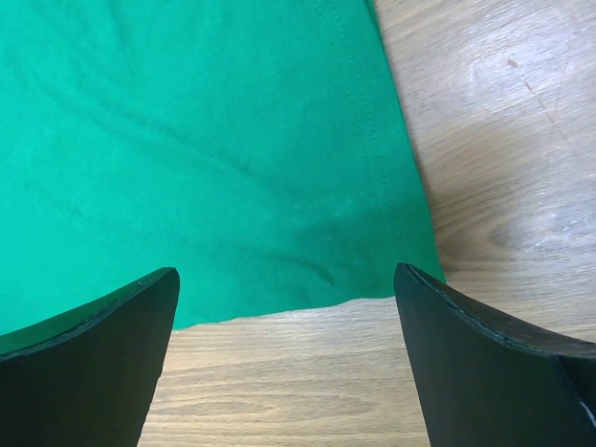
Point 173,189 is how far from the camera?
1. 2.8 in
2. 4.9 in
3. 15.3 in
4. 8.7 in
4
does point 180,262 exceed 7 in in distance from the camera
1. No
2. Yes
2
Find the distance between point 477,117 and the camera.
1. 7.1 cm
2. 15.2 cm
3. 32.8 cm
2
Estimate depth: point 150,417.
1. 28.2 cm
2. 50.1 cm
1
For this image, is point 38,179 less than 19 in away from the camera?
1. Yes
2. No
1
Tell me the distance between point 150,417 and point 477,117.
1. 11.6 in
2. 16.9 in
1
